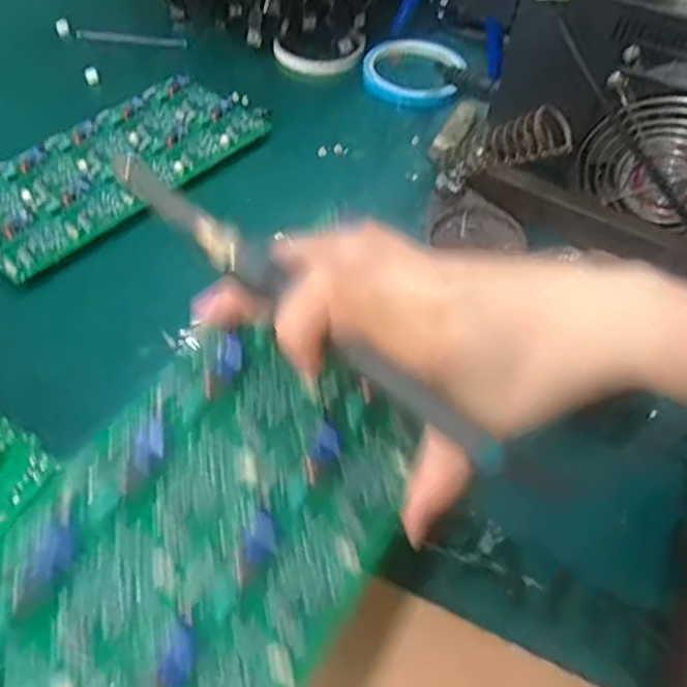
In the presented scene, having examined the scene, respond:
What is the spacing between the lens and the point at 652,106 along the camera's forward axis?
1.281 ft

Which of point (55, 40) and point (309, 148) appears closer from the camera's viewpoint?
point (309, 148)

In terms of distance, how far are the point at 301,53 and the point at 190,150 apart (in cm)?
16.6

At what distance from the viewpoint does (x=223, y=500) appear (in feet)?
0.785

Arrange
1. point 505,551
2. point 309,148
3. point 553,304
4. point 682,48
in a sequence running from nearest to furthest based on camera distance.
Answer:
point 553,304, point 505,551, point 682,48, point 309,148

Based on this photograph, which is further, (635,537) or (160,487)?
(635,537)

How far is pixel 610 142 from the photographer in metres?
0.417

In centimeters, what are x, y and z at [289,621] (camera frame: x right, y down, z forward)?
(-1.9, 9.8, 23.2)

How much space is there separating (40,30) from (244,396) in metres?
0.503

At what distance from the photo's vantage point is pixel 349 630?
0.302 meters

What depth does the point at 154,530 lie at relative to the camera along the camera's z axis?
22.4 centimetres

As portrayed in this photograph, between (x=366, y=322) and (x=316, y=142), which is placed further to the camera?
(x=316, y=142)

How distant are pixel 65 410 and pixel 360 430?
179mm

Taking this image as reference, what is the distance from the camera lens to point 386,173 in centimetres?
50.4

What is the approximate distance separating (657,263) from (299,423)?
304 millimetres

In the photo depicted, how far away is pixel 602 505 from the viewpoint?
0.349 meters

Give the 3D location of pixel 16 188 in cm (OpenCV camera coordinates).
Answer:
(-22.5, -10.6, 45.3)

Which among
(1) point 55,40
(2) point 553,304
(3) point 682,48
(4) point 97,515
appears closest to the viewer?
(4) point 97,515

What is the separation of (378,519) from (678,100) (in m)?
0.302

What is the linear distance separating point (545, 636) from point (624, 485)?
0.315ft

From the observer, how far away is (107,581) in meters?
0.212

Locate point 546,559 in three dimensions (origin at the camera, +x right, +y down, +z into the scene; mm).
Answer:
(103, 109, 333)

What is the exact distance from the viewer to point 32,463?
28.3cm
